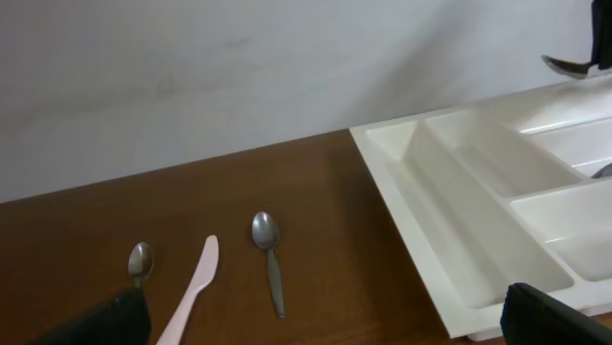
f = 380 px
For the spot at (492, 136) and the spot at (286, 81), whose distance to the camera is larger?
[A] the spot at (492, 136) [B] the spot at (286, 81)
[B] the spot at (286, 81)

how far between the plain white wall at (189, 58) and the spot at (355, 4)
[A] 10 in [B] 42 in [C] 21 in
[A] 10 in

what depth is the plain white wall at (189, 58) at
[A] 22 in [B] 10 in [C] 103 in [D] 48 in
[A] 22 in

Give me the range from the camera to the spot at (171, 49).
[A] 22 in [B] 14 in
[A] 22 in

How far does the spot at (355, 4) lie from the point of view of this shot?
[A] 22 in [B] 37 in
[A] 22 in

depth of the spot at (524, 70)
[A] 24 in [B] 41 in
[A] 24 in

